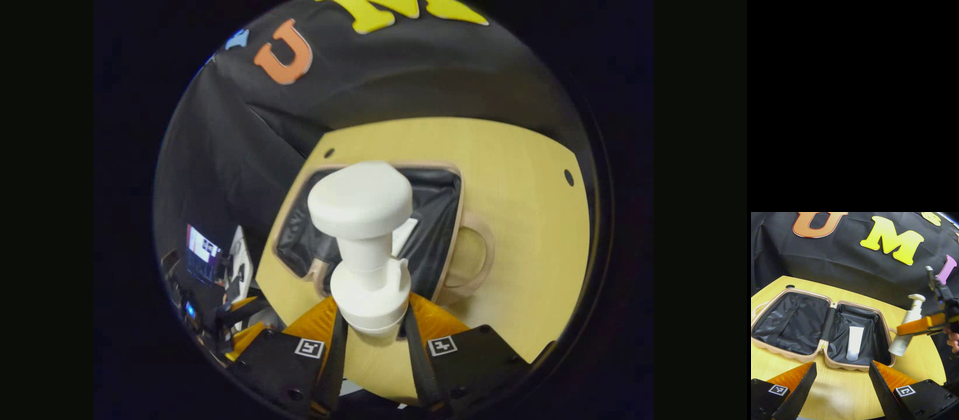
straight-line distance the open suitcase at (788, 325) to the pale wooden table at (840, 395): 26.7 centimeters
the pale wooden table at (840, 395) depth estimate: 21.1 centimeters
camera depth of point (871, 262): 56.1 centimeters
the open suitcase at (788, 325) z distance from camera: 27.4 centimeters
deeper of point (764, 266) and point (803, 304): Point (764, 266)
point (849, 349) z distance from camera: 33.2 centimeters
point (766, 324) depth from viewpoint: 23.4 centimeters
